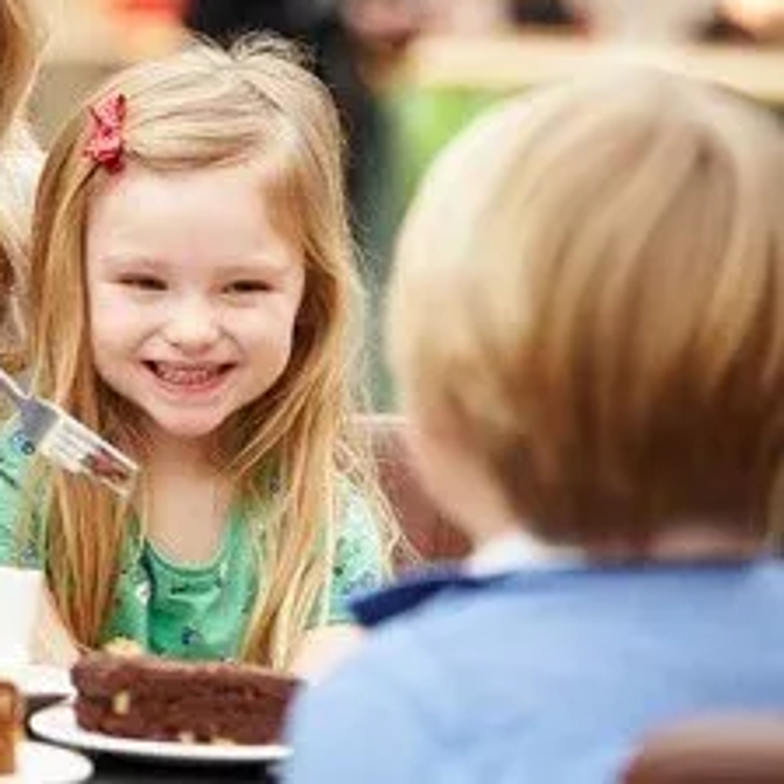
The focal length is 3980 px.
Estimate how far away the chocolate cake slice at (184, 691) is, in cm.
217.8
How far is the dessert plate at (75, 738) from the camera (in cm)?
215.4
